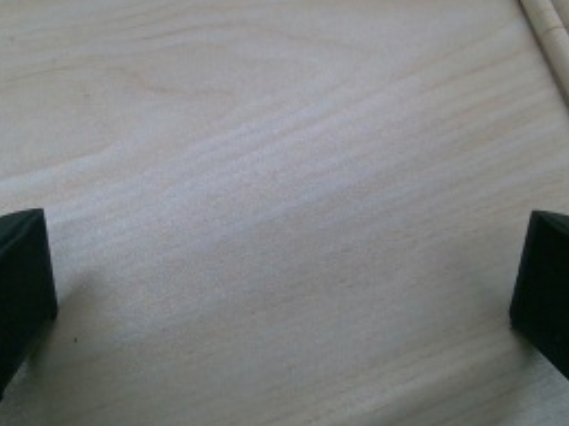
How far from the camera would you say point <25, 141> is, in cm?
About 11.0 cm.

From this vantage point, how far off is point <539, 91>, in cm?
Close to 12.8 cm.

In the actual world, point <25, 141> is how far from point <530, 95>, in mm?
Approximately 127 mm.

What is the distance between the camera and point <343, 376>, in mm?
Around 93 mm.

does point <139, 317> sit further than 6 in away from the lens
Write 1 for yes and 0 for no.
0

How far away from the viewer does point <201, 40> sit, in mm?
The camera is 128 mm from point <201, 40>.

